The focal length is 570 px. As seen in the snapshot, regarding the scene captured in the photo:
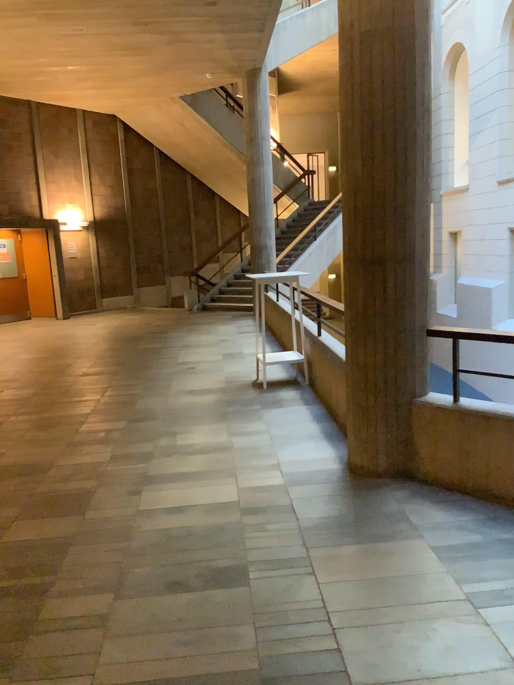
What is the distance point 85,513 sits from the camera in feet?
10.9

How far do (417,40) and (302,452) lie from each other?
272 cm

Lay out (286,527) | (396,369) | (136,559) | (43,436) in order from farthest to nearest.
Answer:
(43,436) > (396,369) > (286,527) > (136,559)

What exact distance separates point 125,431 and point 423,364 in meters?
2.48

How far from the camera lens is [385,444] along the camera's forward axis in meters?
3.58

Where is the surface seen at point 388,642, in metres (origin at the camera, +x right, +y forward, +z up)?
(0.50, 2.15, -1.16)

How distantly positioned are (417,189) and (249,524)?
213 cm

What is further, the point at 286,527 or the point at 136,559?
the point at 286,527

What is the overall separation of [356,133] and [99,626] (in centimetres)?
286

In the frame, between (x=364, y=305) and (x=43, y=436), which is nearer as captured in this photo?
(x=364, y=305)

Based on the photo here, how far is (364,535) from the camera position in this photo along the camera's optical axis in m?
2.93

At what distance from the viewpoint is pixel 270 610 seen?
2357 mm

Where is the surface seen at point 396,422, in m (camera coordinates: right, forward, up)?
(0.88, 3.56, -0.55)

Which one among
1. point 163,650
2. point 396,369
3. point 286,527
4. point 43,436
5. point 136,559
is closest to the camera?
point 163,650

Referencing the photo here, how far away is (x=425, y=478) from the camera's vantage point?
3.52 meters

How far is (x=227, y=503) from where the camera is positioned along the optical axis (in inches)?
132

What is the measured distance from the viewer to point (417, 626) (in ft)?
7.31

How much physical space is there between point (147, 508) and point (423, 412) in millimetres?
1766

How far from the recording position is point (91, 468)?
157 inches

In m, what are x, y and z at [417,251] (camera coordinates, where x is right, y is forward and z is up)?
(0.98, 3.44, 0.50)

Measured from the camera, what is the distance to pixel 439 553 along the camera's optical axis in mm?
2719

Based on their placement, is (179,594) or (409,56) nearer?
(179,594)

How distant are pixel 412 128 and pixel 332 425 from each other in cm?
237
